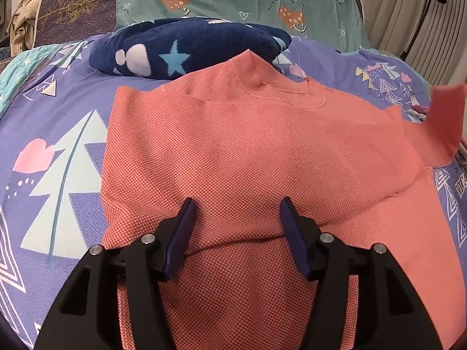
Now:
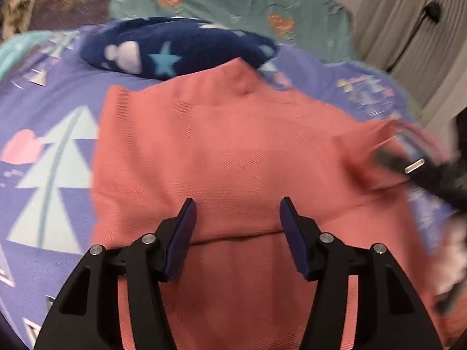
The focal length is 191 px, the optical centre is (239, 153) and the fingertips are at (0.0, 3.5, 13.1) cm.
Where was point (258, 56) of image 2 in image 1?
[270, 46]
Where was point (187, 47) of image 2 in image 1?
[196, 44]
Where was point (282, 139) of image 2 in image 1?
[301, 131]
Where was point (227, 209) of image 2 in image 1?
[239, 208]
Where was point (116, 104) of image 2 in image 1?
[124, 105]
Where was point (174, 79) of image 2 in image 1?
[184, 76]
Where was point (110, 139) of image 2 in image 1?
[119, 142]
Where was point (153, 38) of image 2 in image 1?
[161, 39]
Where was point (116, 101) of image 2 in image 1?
[125, 102]
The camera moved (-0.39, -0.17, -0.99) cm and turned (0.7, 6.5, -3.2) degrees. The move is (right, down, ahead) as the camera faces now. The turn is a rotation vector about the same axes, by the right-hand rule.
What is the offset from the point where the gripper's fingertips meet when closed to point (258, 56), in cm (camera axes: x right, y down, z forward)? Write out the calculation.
Same point in image 1: (270, 46)
Lens distortion: too large to triangulate
Depth ≈ 22.4 cm
Right of the camera ≈ 2.6 cm
Down from the camera ≈ -12.7 cm
Offset = (right, down, depth) - fingertips = (2.6, -12.7, 22.4) - (0.0, 3.5, 13.1) = (2.6, -16.2, 9.3) cm
If I closed now, would that point be between the fingertips? no
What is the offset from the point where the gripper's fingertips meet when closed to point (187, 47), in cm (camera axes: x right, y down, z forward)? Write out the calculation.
Same point in image 1: (196, 44)
Lens distortion: too large to triangulate
Depth ≈ 22.7 cm
Right of the camera ≈ -7.2 cm
Down from the camera ≈ -14.8 cm
Offset = (right, down, depth) - fingertips = (-7.2, -14.8, 22.7) - (0.0, 3.5, 13.1) = (-7.2, -18.3, 9.6) cm
If I closed now, would that point be between the fingertips? no
